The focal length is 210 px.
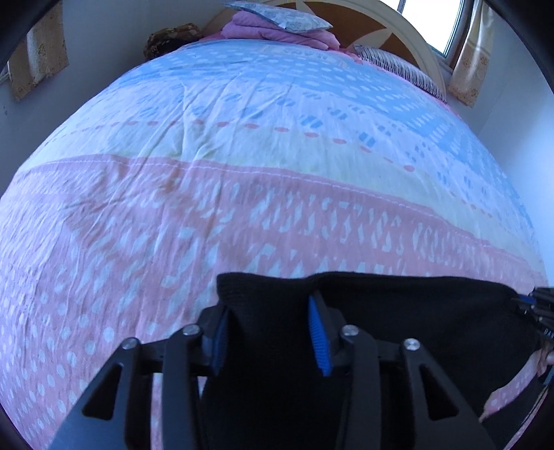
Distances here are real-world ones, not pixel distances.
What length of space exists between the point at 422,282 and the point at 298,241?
0.099 m

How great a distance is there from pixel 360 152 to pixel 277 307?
0.194 m

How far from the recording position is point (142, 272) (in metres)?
0.115

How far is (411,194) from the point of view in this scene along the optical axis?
190 mm

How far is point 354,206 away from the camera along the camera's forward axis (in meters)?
0.165

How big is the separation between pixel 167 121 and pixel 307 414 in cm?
29.1

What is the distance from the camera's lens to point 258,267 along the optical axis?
0.129 meters

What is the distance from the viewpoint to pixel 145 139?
18.0 cm

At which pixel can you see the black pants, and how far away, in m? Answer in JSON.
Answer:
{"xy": [398, 312], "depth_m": 0.109}

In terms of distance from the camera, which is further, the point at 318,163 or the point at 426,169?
the point at 426,169

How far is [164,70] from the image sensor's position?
32.5 centimetres

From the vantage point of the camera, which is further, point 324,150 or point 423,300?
point 324,150

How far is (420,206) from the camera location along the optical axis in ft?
0.600

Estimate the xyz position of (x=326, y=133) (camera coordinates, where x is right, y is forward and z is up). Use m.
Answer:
(0.064, 0.217, 0.118)

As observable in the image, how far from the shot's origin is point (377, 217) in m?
0.164

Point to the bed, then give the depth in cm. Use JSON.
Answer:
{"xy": [242, 173], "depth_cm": 16.7}

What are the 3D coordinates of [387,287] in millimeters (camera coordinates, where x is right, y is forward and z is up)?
(74, 116, -32)

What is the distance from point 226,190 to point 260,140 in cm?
7.5

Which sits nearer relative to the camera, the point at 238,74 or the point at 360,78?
the point at 238,74
